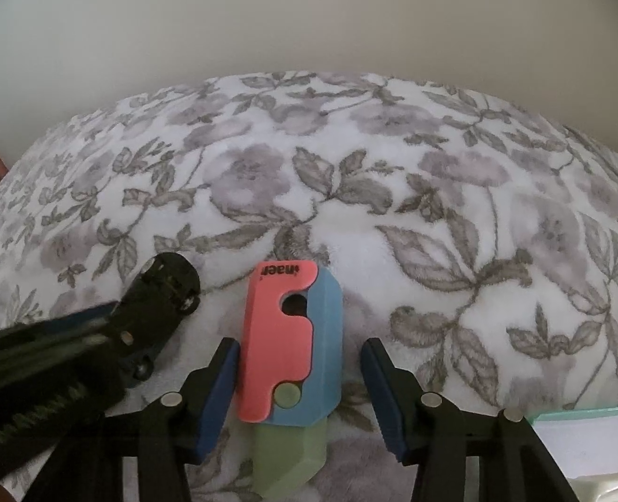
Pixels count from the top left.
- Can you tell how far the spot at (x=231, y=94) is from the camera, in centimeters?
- 28.9 centimeters
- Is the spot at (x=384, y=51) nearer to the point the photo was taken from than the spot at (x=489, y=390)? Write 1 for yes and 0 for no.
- 0
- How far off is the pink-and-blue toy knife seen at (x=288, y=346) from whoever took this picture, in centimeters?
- 10.8 centimeters
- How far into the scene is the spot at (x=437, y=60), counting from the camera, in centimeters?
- 26.9 centimeters
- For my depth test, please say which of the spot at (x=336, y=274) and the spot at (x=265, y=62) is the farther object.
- the spot at (x=265, y=62)
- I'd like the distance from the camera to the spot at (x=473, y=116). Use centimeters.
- 22.4 centimeters
